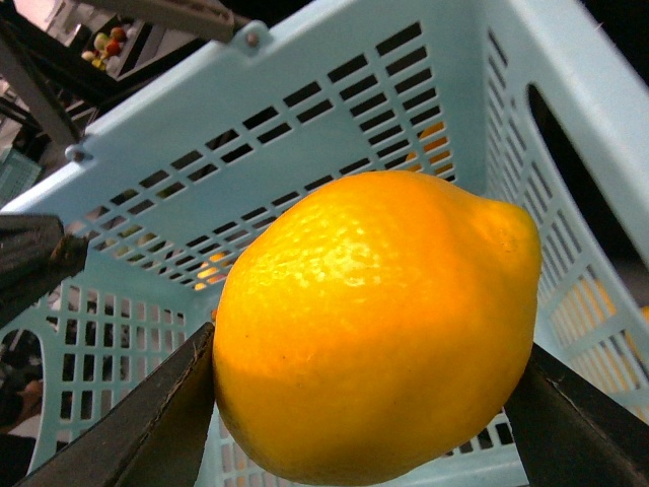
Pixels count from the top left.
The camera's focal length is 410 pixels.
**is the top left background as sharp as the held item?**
no, it's blurrier

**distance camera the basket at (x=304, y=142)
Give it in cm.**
26.3

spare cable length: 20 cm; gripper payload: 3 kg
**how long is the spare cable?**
20 cm

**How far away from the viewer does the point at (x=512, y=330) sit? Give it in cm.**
7.5

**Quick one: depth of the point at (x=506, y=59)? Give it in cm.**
18.2

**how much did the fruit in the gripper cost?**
can't tell from the photo

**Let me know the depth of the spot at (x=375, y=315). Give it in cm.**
6.8

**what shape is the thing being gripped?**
It's roundish, with a small nub at one end.

